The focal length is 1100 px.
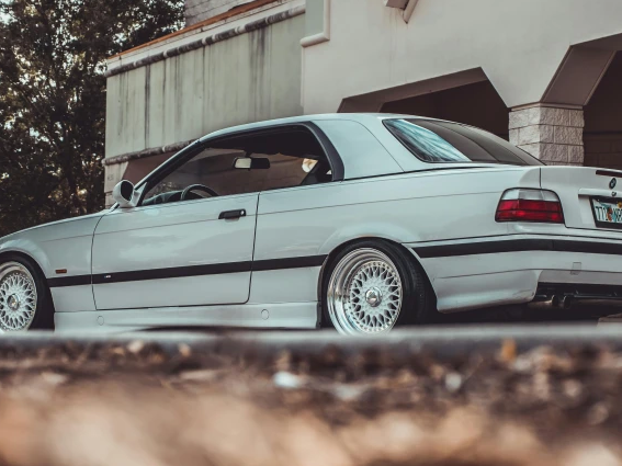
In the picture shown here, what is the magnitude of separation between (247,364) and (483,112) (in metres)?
13.7

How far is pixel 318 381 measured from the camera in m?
1.41

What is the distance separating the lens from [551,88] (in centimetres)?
1040

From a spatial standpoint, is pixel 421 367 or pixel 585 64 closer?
pixel 421 367

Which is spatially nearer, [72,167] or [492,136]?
[492,136]

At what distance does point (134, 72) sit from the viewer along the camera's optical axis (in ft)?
59.4

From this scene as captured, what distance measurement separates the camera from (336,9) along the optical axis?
1327 cm

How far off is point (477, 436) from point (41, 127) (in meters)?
25.4

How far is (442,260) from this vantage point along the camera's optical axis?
227 inches

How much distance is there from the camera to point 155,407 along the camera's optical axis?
1.11 m

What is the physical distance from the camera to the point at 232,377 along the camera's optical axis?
146cm

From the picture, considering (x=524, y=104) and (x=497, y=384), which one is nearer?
(x=497, y=384)

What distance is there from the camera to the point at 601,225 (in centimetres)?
601

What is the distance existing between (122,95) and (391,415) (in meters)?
17.8

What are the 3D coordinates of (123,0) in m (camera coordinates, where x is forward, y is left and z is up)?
(26.13, 4.43, 5.49)

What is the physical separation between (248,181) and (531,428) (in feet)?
53.6

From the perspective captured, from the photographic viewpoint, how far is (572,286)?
5788 millimetres

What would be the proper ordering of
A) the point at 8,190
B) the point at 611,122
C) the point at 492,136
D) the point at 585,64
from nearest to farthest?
the point at 492,136 < the point at 585,64 < the point at 611,122 < the point at 8,190

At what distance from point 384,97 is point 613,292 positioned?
7.19 m

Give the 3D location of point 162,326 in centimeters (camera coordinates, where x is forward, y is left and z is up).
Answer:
(720, 96, -61)

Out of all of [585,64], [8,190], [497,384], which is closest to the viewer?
[497,384]

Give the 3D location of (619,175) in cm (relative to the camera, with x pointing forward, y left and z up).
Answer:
(614, -172, 32)

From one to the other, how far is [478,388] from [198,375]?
424mm
